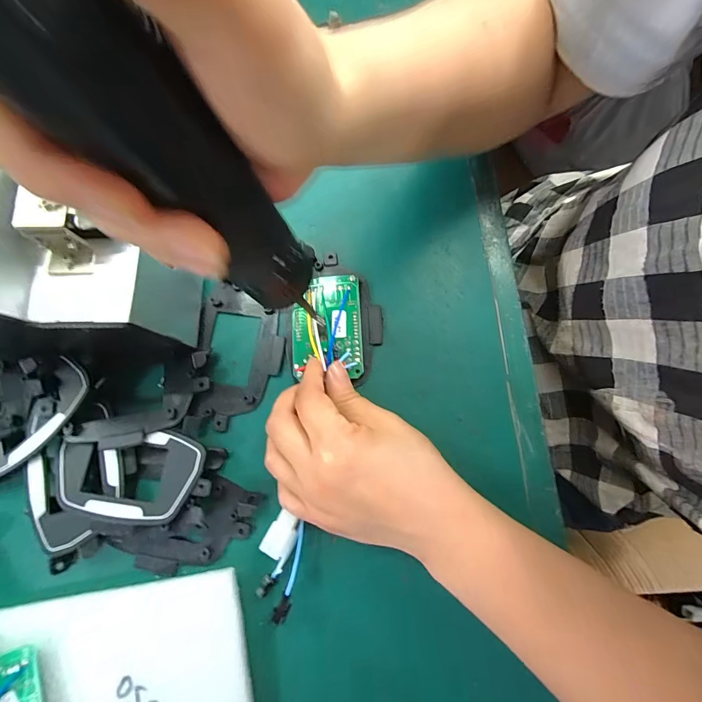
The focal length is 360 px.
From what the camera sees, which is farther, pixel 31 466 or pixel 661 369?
pixel 31 466

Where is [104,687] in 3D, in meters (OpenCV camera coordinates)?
(-0.153, 0.209, 0.220)

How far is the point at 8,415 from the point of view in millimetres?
257

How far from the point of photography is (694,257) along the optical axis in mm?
187

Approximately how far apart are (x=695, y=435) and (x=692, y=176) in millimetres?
142

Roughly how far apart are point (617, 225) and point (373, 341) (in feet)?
0.590

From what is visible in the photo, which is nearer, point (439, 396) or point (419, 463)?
point (419, 463)

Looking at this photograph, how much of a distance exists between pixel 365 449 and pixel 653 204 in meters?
0.219

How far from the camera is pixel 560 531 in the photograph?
224 millimetres

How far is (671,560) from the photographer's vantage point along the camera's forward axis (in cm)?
47.2

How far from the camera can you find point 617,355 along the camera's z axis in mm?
250

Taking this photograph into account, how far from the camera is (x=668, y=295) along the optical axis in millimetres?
205

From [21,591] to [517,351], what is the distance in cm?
38.3

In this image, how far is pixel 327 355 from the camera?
251mm

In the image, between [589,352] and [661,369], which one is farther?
[589,352]

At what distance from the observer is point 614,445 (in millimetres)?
297

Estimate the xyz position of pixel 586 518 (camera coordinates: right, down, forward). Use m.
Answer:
(0.283, 0.201, 0.427)

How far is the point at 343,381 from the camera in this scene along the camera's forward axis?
0.231 m

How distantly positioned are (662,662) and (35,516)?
361mm

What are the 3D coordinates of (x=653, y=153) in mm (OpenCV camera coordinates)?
(183, -119, 215)

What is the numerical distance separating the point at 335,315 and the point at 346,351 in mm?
28
